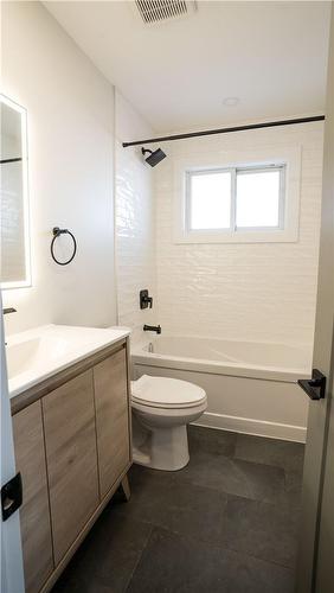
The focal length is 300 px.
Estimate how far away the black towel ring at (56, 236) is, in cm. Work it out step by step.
Opposite edges: (63, 228), (63, 266)
True size ≈ 20.9 cm
Size in pixels = 266 - 228 = 38 px
Distance from the camera = focal length * true size / size in pixels = 300 * 20.9 / 38 = 165.0 cm
